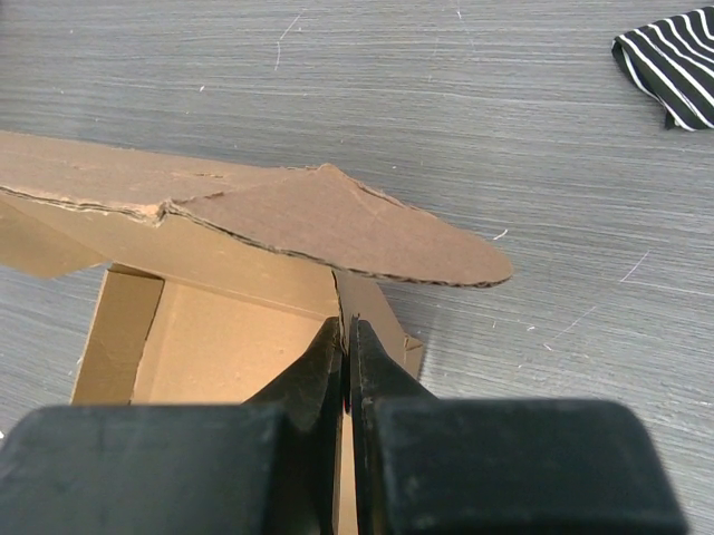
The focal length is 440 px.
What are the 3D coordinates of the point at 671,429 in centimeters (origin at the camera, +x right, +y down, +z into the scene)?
(21.2, 10.4, 28.6)

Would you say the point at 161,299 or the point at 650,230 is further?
the point at 161,299

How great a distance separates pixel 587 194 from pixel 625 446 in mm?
330

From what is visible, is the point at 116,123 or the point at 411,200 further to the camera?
the point at 116,123

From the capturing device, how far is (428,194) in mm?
351

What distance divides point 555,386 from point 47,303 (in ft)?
1.599

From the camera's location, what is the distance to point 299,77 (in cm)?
39.7

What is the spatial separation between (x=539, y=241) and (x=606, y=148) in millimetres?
82

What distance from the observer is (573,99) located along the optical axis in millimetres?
327

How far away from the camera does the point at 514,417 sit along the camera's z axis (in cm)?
3.4

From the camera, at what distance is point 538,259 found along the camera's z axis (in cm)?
32.2

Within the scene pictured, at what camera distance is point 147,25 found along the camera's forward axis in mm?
457

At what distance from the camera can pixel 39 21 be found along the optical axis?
50.6 cm

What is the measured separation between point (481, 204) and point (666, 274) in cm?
13.4

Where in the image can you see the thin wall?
[373, 307]

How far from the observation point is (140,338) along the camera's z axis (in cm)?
39.3

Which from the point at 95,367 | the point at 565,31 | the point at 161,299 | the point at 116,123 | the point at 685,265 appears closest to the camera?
the point at 685,265

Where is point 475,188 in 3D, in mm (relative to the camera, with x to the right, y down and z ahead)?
(97, -65, 340)
